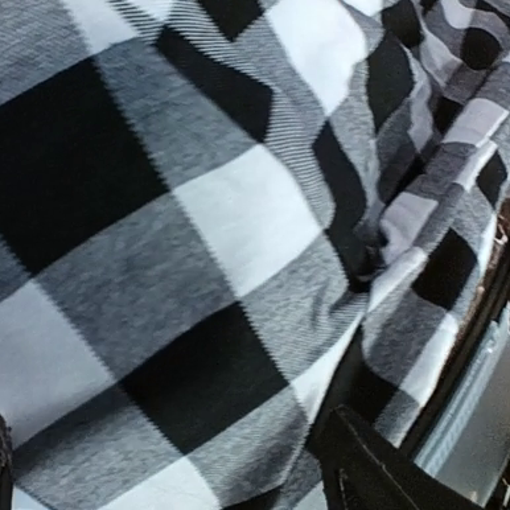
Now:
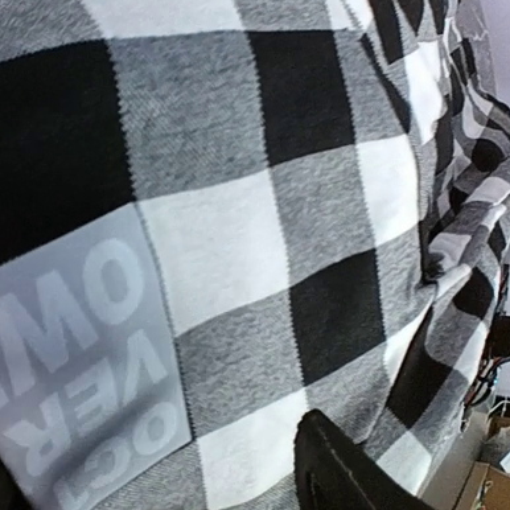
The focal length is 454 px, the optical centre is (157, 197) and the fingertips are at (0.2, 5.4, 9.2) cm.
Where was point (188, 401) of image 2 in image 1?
[46, 502]
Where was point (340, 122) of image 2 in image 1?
[132, 178]
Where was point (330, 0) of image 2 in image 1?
[83, 12]
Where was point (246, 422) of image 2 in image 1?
[126, 498]
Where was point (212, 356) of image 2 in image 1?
[53, 464]
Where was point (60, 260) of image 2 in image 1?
out of view
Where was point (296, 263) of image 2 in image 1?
[117, 357]
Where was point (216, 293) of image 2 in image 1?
[25, 414]
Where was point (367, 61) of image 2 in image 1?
[167, 70]
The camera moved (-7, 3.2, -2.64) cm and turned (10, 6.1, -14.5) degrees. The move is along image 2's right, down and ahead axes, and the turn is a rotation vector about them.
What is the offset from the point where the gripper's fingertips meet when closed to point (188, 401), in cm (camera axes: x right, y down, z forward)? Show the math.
Same point in image 1: (46, 502)
Lens distortion: too large to triangulate
Estimated depth ≈ 10.5 cm
Right of the camera ≈ 0.8 cm
Down from the camera ≈ 5.1 cm
From the fingertips = (right, down, depth) - fingertips = (0.8, 5.1, 10.5) - (0.2, 5.4, 9.2) = (0.6, -0.3, 1.3) cm
Between the fingers? maybe
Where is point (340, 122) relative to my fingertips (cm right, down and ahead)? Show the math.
Same point in image 1: (132, 178)
Lens distortion: significant, but it mostly cancels in the depth
Without the rotation = (132, 178) rotated by (-10, -6.1, 14.5) degrees = (79, 245)
Shift in x = 79 - 340 = -261 px
Pixels from centre = 79 - 157 = -78 px
Depth = (focal length * move right - pixels from centre * move ahead) / shift = (454 * (-7) - (-78) * (-2.64)) / (-261) = (-3178 - 205.92) / (-261) = -3383.92 / (-261) = 13.0 cm
Right of the camera ≈ 5.6 cm
Down from the camera ≈ -2.3 cm
From the fingertips = (right, down, depth) - fingertips = (5.6, -2.3, 13.0) - (0.2, 5.4, 9.2) = (5.4, -7.7, 3.8) cm
Between the fingers? no
